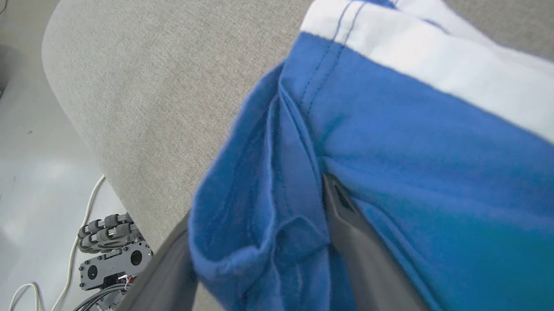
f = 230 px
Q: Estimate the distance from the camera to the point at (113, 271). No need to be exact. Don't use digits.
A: Forty-eight centimetres
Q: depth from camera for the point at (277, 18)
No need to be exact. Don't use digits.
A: Sixteen centimetres
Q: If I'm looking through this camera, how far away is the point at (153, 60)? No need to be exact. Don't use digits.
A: Twenty-one centimetres
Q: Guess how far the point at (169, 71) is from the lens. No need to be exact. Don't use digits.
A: Twenty centimetres
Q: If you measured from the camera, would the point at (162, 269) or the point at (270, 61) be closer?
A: The point at (162, 269)
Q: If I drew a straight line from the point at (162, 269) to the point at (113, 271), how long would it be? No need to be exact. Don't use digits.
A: Fifty-eight centimetres
